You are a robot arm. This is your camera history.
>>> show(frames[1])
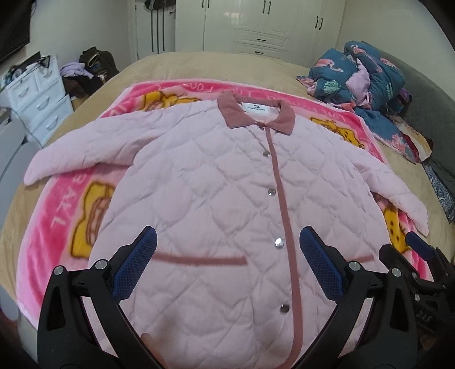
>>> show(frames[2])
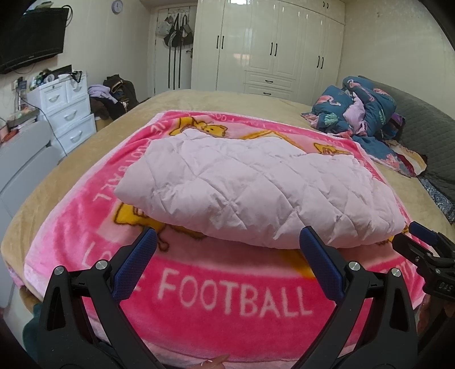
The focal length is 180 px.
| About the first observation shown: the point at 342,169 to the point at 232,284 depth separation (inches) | 6.7 |
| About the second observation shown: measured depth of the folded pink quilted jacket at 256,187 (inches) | 9.7 |
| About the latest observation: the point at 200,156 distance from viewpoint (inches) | 12.3 |
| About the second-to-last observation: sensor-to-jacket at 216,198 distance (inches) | 11.3 |
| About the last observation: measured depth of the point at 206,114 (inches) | 32.1 |
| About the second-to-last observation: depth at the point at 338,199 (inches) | 12.2 |
